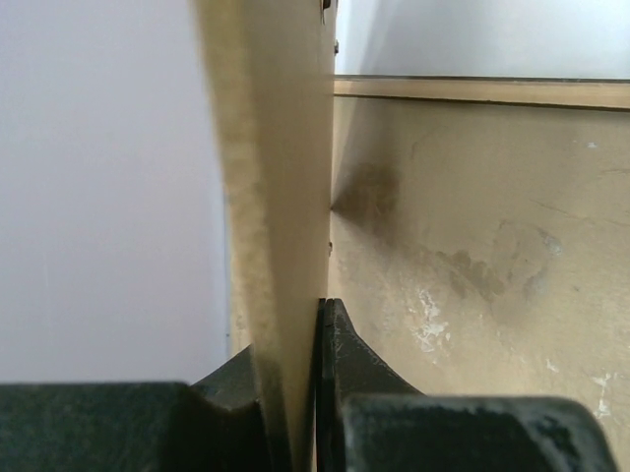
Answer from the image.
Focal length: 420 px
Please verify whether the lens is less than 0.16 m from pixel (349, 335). Yes.
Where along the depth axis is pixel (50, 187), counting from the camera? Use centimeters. About 51.1 cm.
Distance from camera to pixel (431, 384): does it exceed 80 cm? No.
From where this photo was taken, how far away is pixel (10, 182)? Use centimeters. About 48.3 cm.
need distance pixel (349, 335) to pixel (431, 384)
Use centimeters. About 37.7 cm.
